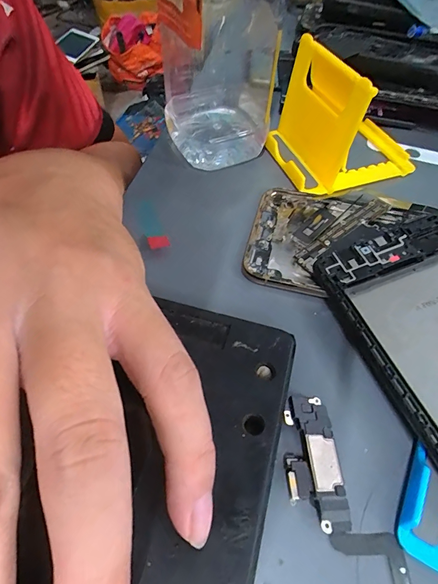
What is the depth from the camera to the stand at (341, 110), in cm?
21.0
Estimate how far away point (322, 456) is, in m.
0.121
